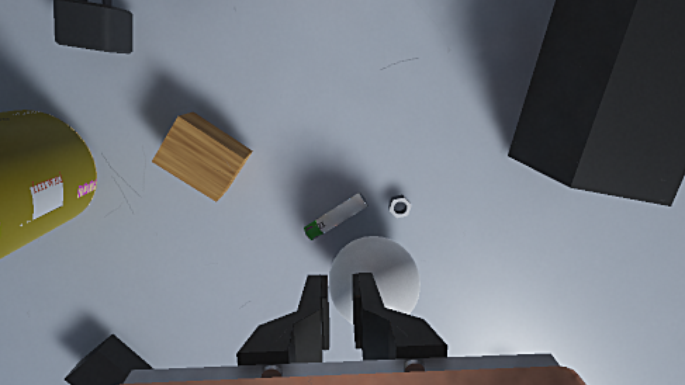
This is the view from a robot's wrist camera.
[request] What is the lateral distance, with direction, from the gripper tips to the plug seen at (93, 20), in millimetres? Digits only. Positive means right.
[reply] -126
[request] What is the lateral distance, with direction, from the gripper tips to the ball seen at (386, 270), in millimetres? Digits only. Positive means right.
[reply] 27
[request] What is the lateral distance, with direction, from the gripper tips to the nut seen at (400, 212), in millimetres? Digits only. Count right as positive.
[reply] 41
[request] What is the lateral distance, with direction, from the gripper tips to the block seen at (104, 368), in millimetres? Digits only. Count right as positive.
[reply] -161
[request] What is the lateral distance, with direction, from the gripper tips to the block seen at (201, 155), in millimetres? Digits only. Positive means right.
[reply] -78
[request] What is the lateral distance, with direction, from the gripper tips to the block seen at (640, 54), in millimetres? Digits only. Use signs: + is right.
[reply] 130
